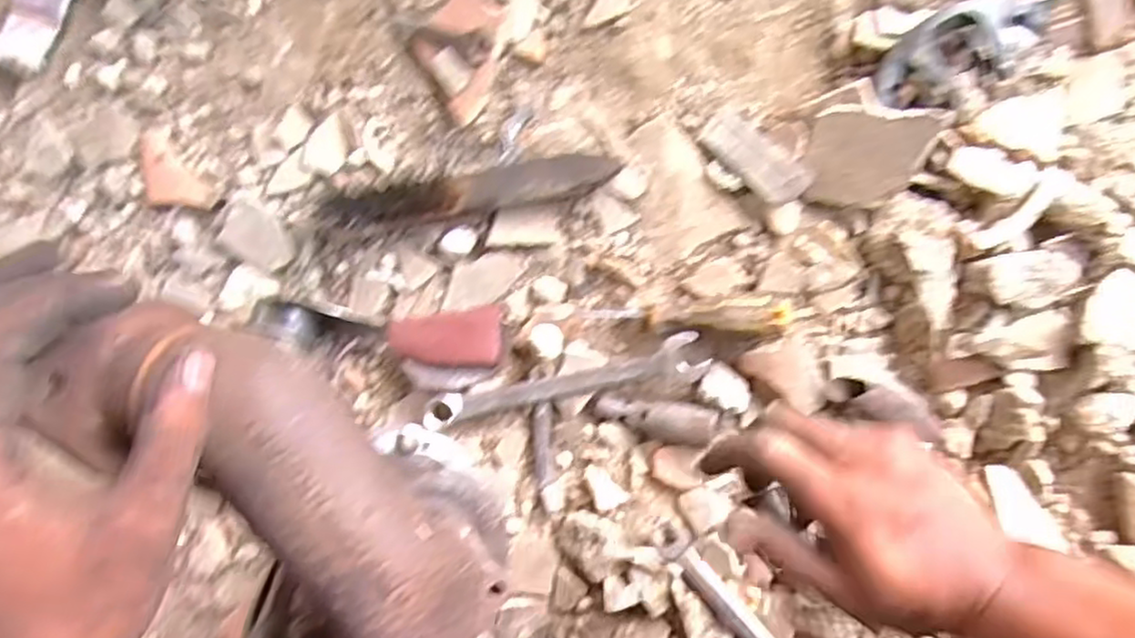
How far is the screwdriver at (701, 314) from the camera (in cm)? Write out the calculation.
Edge pixels: (578, 314), (795, 314)
Real size parallel to the image plane ≈ 15.7 cm
Size in the image = 795 - 578 = 217 px
Focal length ≈ 700 px
Depth = focal length × real size / size in the image = 700 × 15.7 / 217 = 50.6 cm
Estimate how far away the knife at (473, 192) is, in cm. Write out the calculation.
Edge pixels: (326, 213), (622, 167)
Real size parallel to the image plane ≈ 22.6 cm
Size in the image = √((622 - 326)² + (213 - 167)²) = 300 px
Depth = focal length × real size / size in the image = 700 × 22.6 / 300 = 52.7 cm
